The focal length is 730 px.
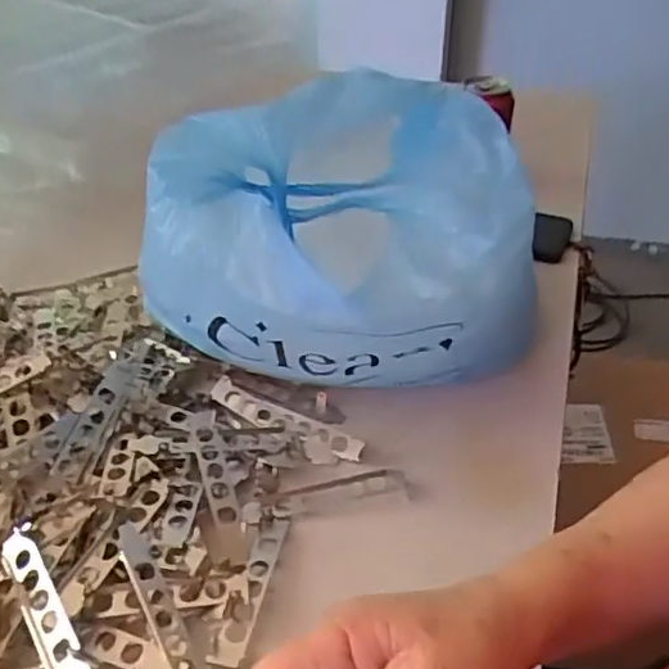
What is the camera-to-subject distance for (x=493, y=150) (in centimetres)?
56.2

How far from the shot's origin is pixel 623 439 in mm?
1073

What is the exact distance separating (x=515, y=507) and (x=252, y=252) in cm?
25.9

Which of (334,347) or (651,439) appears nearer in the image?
(334,347)

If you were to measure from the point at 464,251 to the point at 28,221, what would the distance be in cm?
50.4

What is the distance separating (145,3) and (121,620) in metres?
0.783

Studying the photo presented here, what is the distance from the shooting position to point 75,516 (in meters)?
0.472

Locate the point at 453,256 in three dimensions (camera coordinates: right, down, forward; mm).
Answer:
(81, -53, 497)

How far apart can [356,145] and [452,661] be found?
0.494 m

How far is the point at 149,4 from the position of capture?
3.056ft

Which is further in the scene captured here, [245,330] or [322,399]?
[322,399]

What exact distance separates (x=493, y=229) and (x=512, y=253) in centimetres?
2.3

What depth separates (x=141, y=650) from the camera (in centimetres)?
41.3

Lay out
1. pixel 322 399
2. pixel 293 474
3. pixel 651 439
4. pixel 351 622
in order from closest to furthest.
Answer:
1. pixel 351 622
2. pixel 293 474
3. pixel 322 399
4. pixel 651 439

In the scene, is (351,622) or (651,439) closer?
(351,622)

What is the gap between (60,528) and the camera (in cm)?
46.7

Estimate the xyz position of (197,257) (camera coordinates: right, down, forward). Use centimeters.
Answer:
(-8.6, -4.9, 46.2)

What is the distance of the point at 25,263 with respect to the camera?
75.7cm

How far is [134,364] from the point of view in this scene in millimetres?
591

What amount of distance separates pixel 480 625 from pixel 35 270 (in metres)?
0.612

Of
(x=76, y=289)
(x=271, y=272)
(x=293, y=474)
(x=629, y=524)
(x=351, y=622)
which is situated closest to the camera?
(x=351, y=622)

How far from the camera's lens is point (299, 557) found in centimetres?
48.0

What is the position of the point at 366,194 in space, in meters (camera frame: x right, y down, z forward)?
(0.025, -0.107, 0.563)
